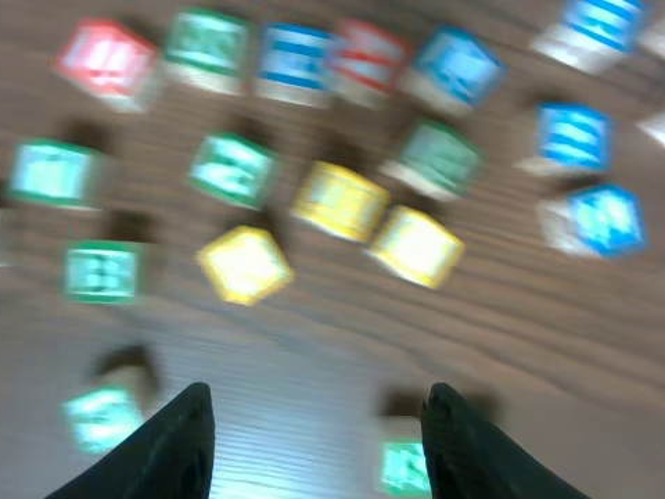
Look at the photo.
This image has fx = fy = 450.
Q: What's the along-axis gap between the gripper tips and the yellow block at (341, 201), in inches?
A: 6
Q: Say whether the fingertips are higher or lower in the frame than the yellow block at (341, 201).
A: lower
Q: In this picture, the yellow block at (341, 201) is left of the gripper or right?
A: right
